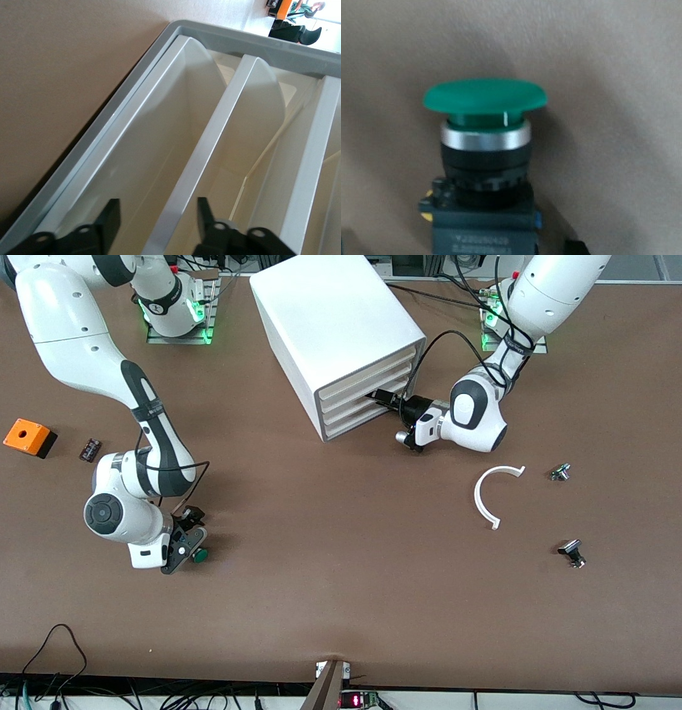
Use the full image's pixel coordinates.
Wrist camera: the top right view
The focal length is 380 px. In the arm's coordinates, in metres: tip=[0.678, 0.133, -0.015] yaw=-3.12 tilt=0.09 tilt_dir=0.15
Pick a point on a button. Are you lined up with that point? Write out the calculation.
Button: at (484, 96)
Going straight down, the gripper lands at: (457, 249)
Gap right in the image ≈ 0.016 m
Gap up in the image ≈ 0.070 m
Image right, in the arm's axes = (cos(yaw), sin(yaw)) = (cos(-3.12), sin(-3.12)) = (-1.000, -0.022)
Image up, in the arm's axes = (-sin(yaw), cos(yaw)) = (0.022, -1.000)
Move = gap right × image right + gap up × image up = 0.016 × (-1.000, -0.022) + 0.070 × (0.022, -1.000) = (-0.014, -0.070) m
Target = tip + move = (0.678, 0.133) + (-0.014, -0.070) = (0.664, 0.063) m
Distance to move = √((-0.014)² + (-0.070)²) = 0.071 m
Lined up (within 0.02 m)? 0.071 ≥ 0.02, so no
